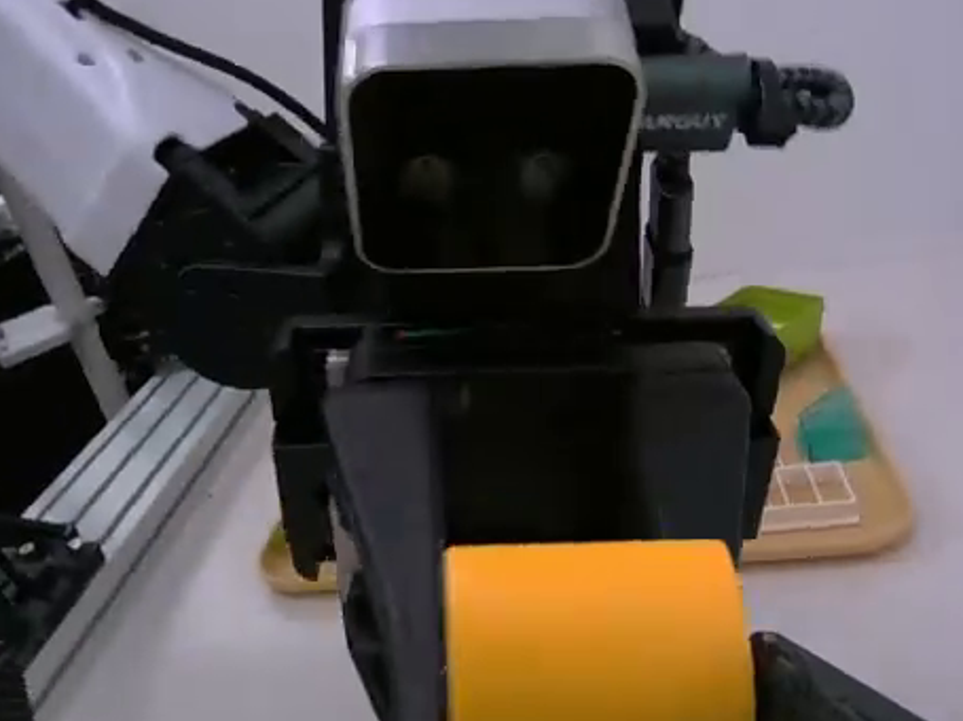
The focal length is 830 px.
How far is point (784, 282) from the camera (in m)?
0.728
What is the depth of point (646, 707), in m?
0.080
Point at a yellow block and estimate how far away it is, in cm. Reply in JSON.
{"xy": [597, 656], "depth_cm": 8.1}
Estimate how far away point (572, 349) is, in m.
0.156
